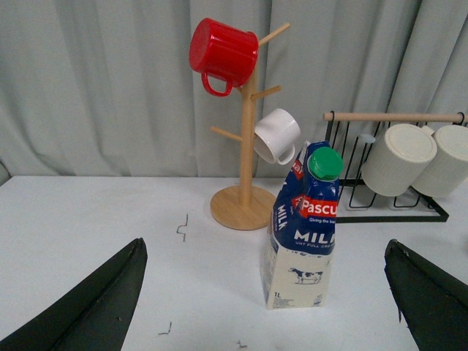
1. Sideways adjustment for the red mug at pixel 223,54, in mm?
left by 21 millimetres
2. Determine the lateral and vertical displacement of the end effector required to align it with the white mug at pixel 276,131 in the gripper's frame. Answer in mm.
right by 60 millimetres and down by 97 millimetres
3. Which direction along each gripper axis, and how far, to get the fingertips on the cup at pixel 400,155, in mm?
right by 229 millimetres, down by 107 millimetres and forward by 299 millimetres
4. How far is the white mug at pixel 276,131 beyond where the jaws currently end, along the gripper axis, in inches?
14.3 inches
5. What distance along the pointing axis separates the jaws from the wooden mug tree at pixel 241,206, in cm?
35.4 centimetres
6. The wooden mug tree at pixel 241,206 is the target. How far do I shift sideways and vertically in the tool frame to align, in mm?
right by 5 millimetres and down by 234 millimetres
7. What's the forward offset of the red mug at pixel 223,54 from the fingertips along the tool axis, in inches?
12.1 inches
